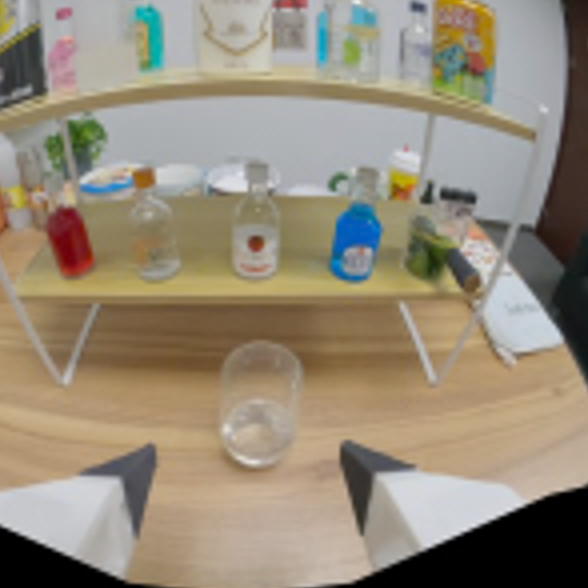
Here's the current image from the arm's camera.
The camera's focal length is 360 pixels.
Along the viewing direction, how far away is the spot at pixel (238, 114)? 181.9 cm.
How far is it from the spot at pixel (406, 38) over to the spot at pixel (338, 354)? 38.5 cm.
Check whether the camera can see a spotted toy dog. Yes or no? No.
Does the spot at pixel (218, 34) lie farther from the camera than the wooden desk at pixel (34, 402)? Yes or no? No.
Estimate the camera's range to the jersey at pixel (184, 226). Not in view.
